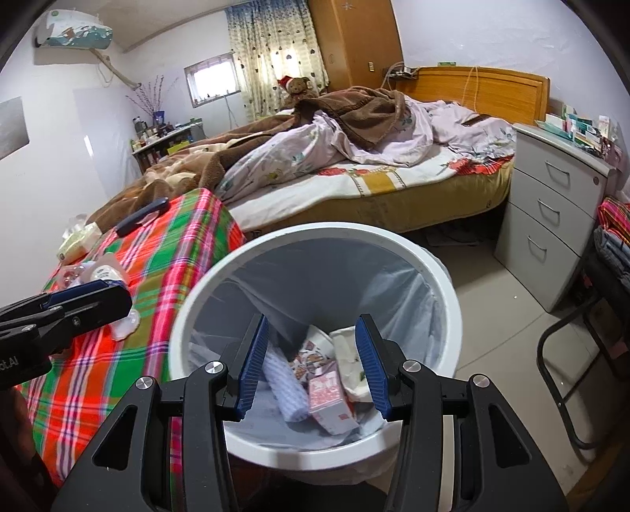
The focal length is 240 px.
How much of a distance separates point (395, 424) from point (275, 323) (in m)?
0.22

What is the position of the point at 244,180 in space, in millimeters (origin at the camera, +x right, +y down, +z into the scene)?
(-187, -233, 660)

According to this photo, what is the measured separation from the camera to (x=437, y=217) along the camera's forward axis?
67.8 centimetres

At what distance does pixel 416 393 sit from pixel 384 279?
0.610ft

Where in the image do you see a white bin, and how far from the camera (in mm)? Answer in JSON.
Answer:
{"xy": [445, 283], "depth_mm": 169}

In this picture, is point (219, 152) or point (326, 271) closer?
point (326, 271)

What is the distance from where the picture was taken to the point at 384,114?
80.3 centimetres

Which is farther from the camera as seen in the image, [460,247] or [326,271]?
[460,247]

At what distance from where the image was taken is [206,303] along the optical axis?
0.23 m

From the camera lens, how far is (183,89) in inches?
74.45

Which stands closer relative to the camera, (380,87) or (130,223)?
(130,223)

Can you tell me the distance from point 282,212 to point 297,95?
7.215ft

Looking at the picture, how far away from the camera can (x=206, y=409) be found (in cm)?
5.5

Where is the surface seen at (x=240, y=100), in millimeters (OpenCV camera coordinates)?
(-746, -1750, 2138)

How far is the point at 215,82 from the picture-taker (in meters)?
1.98

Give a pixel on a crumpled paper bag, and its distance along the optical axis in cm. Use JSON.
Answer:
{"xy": [348, 354], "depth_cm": 24.0}

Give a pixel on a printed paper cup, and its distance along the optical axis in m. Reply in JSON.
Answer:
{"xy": [315, 350], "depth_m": 0.274}

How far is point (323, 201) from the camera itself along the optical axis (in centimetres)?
61.2

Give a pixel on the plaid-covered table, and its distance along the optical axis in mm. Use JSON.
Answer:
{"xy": [157, 252], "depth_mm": 321}

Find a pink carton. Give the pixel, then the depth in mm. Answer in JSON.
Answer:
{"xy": [330, 397], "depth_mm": 207}

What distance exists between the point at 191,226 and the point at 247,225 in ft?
0.83

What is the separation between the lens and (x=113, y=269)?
235mm

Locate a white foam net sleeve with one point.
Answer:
[286,388]
